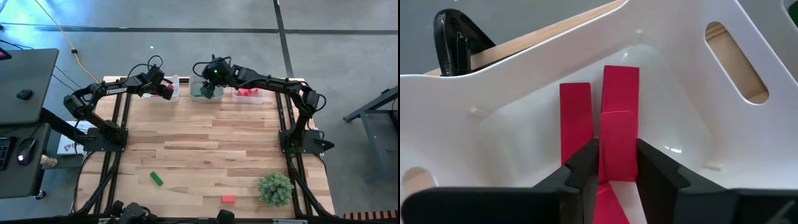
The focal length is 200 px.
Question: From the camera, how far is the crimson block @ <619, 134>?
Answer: I'd say 10.0 centimetres.

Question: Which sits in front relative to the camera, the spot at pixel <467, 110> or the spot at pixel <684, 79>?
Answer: The spot at pixel <467, 110>, it seems.

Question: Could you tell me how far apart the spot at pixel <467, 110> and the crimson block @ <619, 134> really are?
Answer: That's roughly 10.7 centimetres.

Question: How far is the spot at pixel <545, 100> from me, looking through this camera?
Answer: 17.1 centimetres.

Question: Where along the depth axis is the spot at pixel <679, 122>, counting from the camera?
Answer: Somewhere near 17.3 centimetres.

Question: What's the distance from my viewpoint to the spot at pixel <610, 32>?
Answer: The camera is 15.0 centimetres from the spot at pixel <610, 32>.

